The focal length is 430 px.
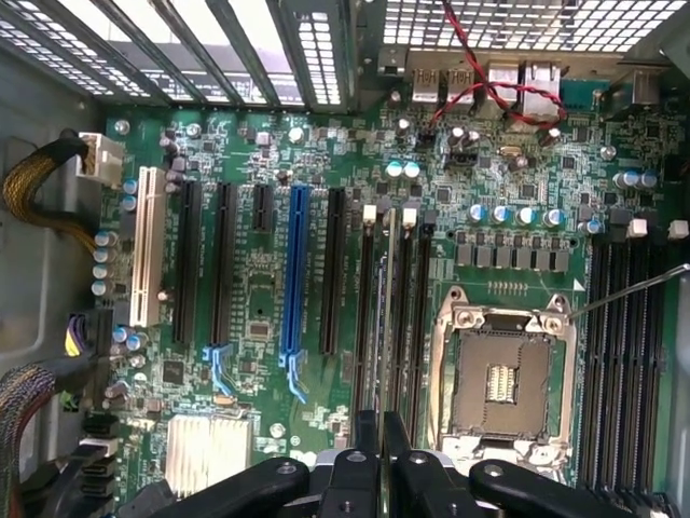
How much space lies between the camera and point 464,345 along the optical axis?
23.2 cm

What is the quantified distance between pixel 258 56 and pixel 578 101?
0.553ft

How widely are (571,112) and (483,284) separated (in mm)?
106

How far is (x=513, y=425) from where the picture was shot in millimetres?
230

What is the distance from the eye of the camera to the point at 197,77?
0.20 metres

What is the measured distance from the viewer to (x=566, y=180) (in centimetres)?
23.1

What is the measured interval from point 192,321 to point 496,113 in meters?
0.20

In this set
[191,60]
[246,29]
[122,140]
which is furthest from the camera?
[122,140]

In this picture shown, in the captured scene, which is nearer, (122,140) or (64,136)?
(64,136)

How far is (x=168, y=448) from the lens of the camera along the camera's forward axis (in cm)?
22.9

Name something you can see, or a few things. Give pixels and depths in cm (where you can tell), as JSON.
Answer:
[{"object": "vent grille", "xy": [485, 22], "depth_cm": 17.6}, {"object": "motherboard", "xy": [260, 313], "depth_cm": 23.8}, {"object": "CPU socket", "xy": [501, 372], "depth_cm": 23.1}, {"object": "ram", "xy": [380, 313]}]

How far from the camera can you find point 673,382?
0.743 ft

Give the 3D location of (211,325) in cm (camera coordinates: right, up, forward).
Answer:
(-7.3, -3.4, 23.3)

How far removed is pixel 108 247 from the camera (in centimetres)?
23.6

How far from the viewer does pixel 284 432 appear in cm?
23.7

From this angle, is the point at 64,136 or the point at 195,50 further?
the point at 64,136

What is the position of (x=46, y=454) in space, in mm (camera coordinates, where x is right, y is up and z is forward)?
(-162, -104, 229)

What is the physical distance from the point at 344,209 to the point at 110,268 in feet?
0.45
